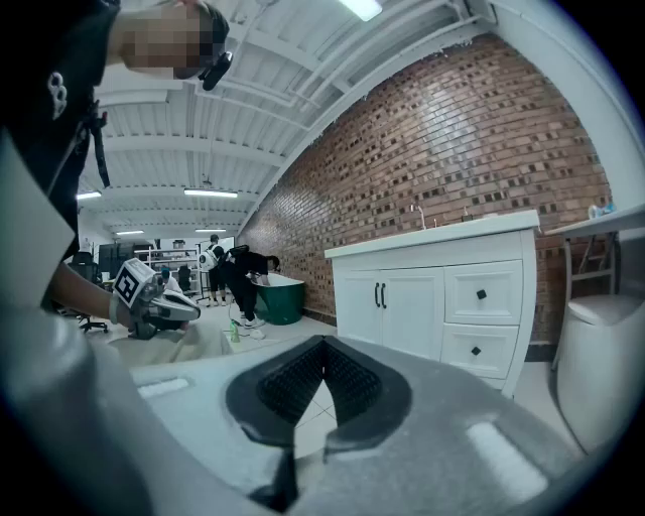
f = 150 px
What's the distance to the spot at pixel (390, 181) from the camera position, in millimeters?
1114 millimeters
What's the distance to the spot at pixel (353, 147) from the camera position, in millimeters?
1368 millimeters
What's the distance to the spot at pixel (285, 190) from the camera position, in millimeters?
2447 millimeters
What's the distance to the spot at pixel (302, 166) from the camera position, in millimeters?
2058 millimeters
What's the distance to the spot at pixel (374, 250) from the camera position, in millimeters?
711 millimeters
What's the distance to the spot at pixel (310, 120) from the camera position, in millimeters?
1859 millimeters
